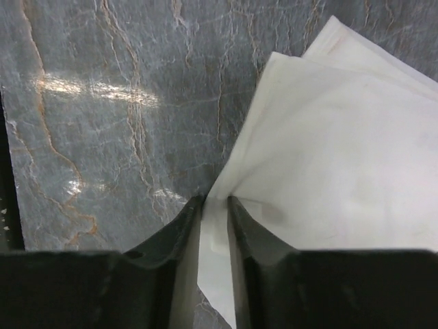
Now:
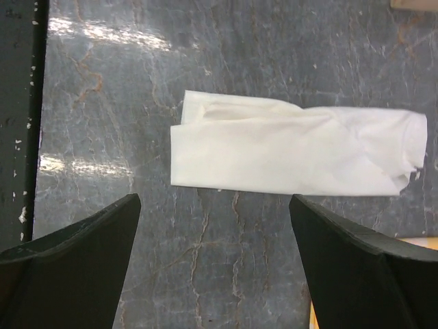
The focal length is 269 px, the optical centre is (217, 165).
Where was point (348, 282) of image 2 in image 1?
on the gripper
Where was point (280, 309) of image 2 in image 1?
out of view
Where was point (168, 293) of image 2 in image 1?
out of view
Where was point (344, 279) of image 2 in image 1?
on the gripper
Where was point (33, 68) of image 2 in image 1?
[4, 211]
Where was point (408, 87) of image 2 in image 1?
out of view
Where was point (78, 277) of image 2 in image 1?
on the gripper
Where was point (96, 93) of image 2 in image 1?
[92, 236]
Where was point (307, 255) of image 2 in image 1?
on the gripper
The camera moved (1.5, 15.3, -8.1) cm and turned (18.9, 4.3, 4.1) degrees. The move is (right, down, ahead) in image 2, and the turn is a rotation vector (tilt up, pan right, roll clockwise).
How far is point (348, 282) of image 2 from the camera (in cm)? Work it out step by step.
Same point in image 1: it moves with the camera, so can't triangulate
Estimated depth ≈ 8.6 cm
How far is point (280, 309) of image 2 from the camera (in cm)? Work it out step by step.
Same point in image 1: out of view, so can't triangulate
Estimated depth ≈ 26.5 cm
